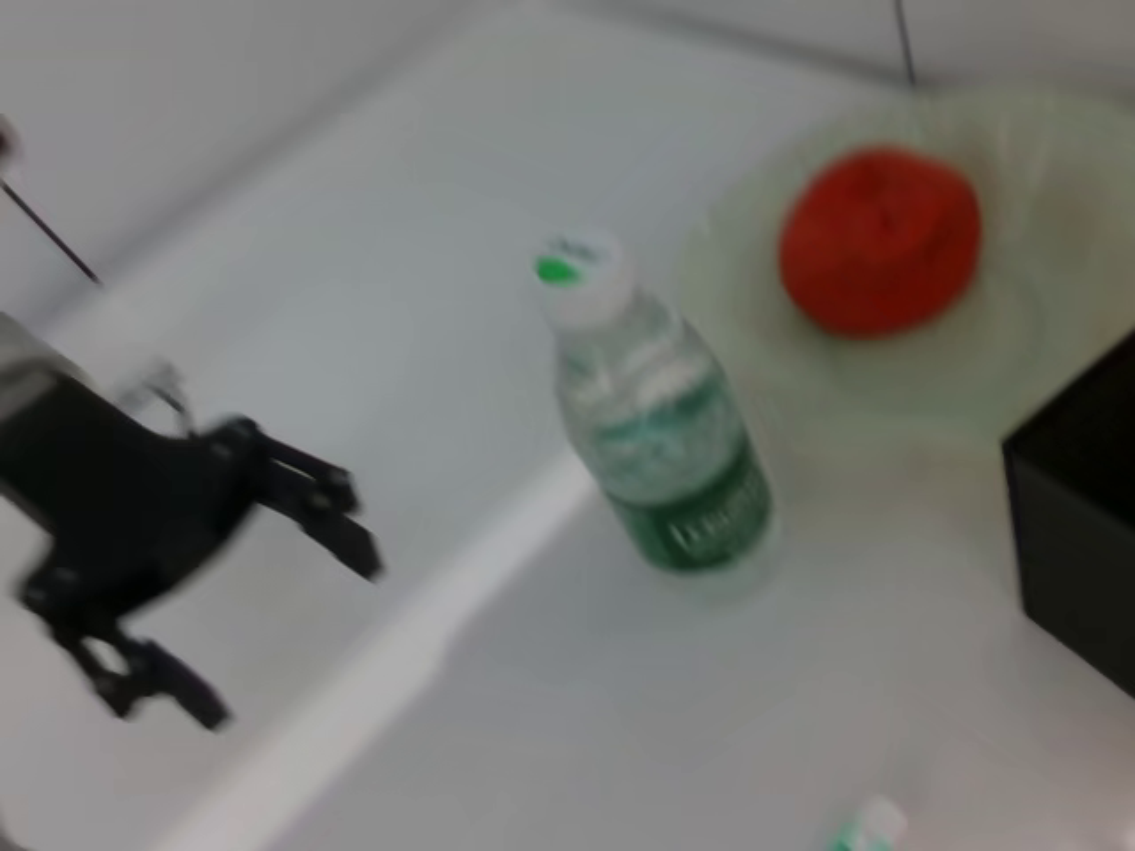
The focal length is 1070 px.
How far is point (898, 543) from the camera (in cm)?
42.3
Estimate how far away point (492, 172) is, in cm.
70.3
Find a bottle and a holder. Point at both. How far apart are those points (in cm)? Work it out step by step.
Bottle: at (651, 428), depth ≈ 35.9 cm
Holder: at (1082, 534), depth ≈ 31.0 cm
Difference across the image ≈ 12.4 cm
Depth difference = 35.9 - 31.0 = 4.9 cm
Distance = sqrt(difference across the image^2 + depth difference^2) = sqrt(12.4^2 + 4.9^2) = 13.3 cm
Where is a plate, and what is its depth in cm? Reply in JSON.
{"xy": [1047, 339], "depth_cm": 45.4}
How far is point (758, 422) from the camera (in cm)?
48.3
